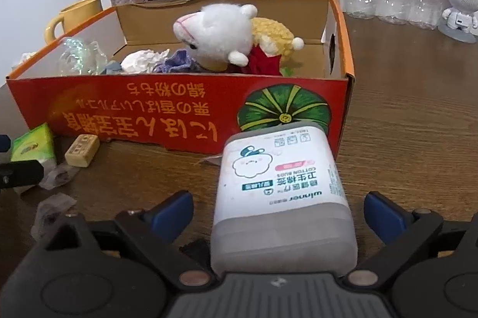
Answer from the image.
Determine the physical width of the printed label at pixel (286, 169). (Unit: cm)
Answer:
5.9 centimeters.
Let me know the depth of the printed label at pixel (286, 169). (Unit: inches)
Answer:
5.5 inches.
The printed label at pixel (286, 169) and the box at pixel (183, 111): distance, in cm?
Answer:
8.9 centimeters.
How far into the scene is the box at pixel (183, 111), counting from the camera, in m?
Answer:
0.188 meters.
